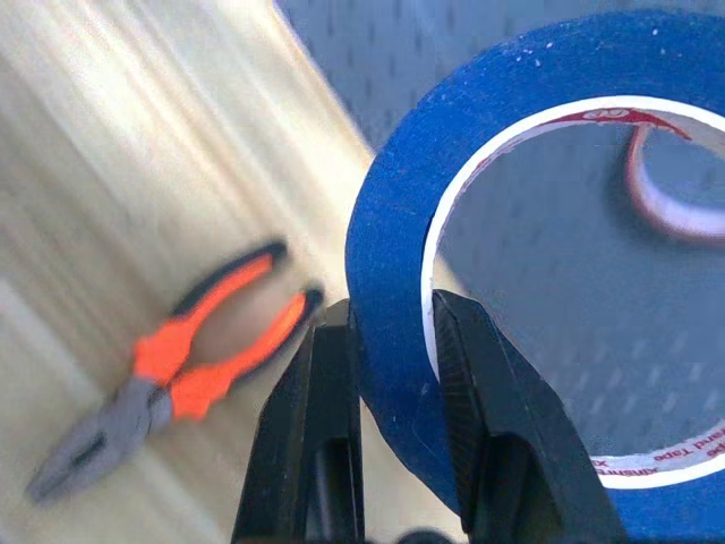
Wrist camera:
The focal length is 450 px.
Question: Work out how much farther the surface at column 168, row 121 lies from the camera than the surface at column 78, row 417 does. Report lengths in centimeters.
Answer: approx. 7.2 centimeters

